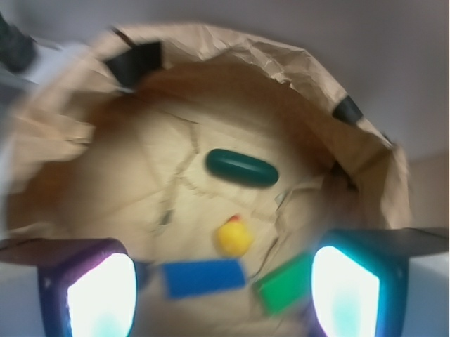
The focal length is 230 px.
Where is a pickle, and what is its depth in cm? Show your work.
Position in the image: (242, 167)
Edge pixels: (206, 159), (278, 179)
Size in pixels = sqrt((278 - 206)^2 + (179 - 159)^2) = 75 px
Real size ≈ 7.4 cm
Depth = focal length * real size / size in pixels = 230 * 7.4 / 75 = 22.7 cm
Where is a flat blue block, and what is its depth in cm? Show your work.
Position in the image: (203, 278)
Edge pixels: (165, 282), (243, 271)
Size in pixels = sqrt((243 - 165)^2 + (282 - 271)^2) = 79 px
Real size ≈ 6.9 cm
Depth = focal length * real size / size in pixels = 230 * 6.9 / 79 = 20.1 cm
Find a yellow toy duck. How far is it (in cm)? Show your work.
Position in the image: (235, 236)
Edge pixels: (219, 251), (248, 227)
Size in pixels = sqrt((248 - 219)^2 + (251 - 227)^2) = 38 px
Real size ≈ 3.5 cm
Depth = focal length * real size / size in pixels = 230 * 3.5 / 38 = 21.2 cm
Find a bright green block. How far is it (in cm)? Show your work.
Position in the image: (281, 289)
Edge pixels: (278, 268), (298, 299)
Size in pixels = sqrt((298 - 278)^2 + (299 - 268)^2) = 37 px
Real size ≈ 3.3 cm
Depth = focal length * real size / size in pixels = 230 * 3.3 / 37 = 20.5 cm
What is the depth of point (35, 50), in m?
0.251
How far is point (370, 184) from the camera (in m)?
0.171
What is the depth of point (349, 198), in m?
0.218
